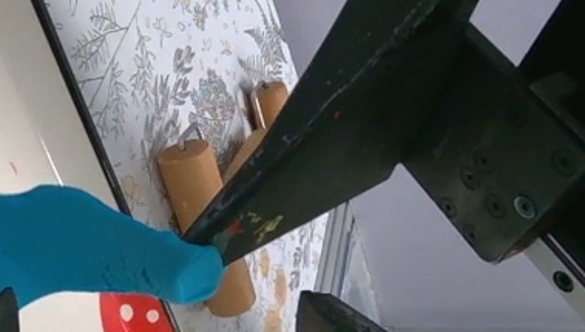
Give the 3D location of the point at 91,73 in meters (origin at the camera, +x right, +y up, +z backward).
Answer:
(-0.097, 0.045, -0.313)

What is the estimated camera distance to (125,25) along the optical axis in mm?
347

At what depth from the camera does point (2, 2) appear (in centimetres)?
24.8

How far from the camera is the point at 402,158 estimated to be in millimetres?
195

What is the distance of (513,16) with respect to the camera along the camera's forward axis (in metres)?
0.591

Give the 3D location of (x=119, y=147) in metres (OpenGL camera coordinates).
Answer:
(-0.088, 0.010, -0.329)

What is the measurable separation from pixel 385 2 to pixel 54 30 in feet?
0.540

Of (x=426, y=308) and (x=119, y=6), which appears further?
(x=426, y=308)

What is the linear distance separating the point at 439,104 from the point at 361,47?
0.129 ft

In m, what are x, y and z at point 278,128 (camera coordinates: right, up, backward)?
(-0.004, 0.008, -0.154)

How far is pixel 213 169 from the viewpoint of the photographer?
0.368 metres

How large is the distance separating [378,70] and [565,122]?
1.63 inches

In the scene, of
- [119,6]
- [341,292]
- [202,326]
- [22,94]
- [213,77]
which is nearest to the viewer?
[22,94]

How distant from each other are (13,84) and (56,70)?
0.020 metres

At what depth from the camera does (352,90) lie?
0.149 metres

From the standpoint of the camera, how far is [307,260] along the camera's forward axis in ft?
2.003

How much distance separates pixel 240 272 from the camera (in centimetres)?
39.1

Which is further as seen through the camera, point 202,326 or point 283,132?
point 202,326

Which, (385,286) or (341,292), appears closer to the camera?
(341,292)

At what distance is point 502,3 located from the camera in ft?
1.915

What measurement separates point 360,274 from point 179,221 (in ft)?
1.470

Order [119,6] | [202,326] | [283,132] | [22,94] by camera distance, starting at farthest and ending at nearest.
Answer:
[202,326] > [119,6] > [22,94] > [283,132]

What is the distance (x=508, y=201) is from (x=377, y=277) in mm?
680
